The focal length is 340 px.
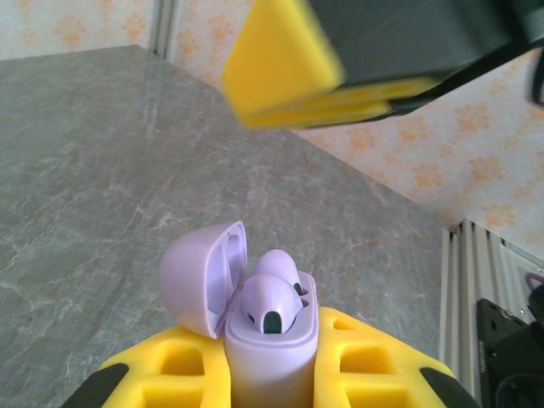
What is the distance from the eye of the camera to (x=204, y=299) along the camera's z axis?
6.5 cm

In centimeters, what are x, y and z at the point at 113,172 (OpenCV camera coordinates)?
(-18.4, -3.9, 39.7)

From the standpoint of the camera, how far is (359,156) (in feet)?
2.180

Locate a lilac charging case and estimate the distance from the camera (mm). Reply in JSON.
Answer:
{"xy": [270, 357], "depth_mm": 63}

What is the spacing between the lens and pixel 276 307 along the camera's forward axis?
66mm

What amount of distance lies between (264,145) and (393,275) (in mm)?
289

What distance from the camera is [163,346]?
6.8cm

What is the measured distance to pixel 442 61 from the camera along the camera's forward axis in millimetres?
85

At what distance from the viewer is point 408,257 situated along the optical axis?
1.558ft

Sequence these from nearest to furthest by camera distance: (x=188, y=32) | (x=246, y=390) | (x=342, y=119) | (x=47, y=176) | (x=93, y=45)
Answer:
(x=246, y=390), (x=342, y=119), (x=47, y=176), (x=93, y=45), (x=188, y=32)

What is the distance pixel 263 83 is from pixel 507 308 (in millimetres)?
528

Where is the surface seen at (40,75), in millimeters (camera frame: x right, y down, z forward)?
(-339, -193, 493)

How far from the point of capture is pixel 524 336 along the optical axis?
13.76 inches

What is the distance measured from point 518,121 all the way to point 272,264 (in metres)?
0.608

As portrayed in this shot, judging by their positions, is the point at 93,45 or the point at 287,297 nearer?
the point at 287,297

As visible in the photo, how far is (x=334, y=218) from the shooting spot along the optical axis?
483 mm

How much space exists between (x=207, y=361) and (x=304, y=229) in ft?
1.258

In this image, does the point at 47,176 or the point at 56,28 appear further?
the point at 56,28
